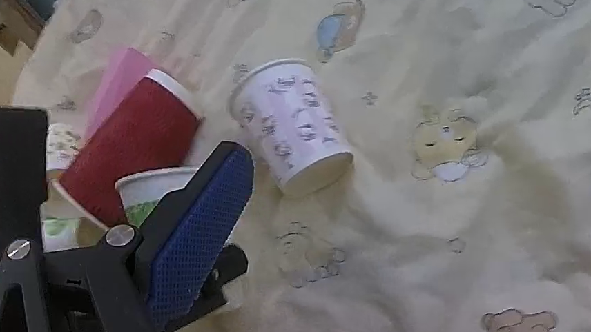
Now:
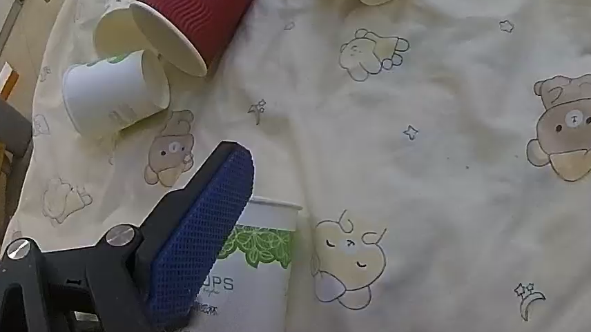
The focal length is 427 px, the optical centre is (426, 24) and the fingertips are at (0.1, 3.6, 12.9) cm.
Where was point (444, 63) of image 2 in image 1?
[383, 288]
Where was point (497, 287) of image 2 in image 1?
out of view
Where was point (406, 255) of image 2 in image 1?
out of view
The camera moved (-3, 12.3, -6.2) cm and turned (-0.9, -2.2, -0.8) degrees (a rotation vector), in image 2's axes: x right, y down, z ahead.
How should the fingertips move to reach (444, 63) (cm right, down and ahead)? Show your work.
In image 1: (383, 288)
Lens distortion: too large to triangulate
Depth ≈ 27.9 cm
Right of the camera = (x - centre x) · depth / focal length = (444 - 426) · 27.9 / 427 = 1.2 cm
Down from the camera = (y - centre y) · depth / focal length = (63 - 24) · 27.9 / 427 = 2.5 cm
Offset = (right, down, depth) - fingertips = (1.2, 2.5, 27.9) - (0.1, 3.6, 12.9) = (1.1, -1.1, 15.0) cm
If I closed now, would that point be between the fingertips? no
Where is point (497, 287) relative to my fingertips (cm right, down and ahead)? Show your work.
In image 1: out of view, so can't triangulate
Depth ≈ 17.9 cm
Right of the camera ≈ 3.5 cm
Down from the camera ≈ 13.0 cm
Offset = (right, down, depth) - fingertips = (3.5, 13.0, 17.9) - (0.1, 3.6, 12.9) = (3.4, 9.4, 5.0) cm
If I closed now, would that point be between the fingertips? no
